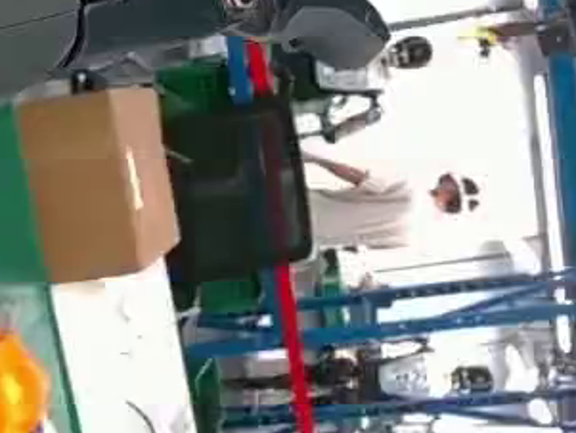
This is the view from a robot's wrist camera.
1. Need depth of the point at [115, 207] from the camera.
94.0 cm.
2. How far does the camera sit from the point at [217, 261]?
221.5 cm.
3. How much farther off is the point at [261, 154] than the point at [52, 204]?
128.9 cm.
4. How far away from the viewer does the point at [75, 209] sit?
93.7 cm.
5. Please report the distance between the lens and the point at [83, 202].
93.6 cm.
6. Give me the direct distance from the point at [217, 261] to the point at [115, 207].
128.2 cm.
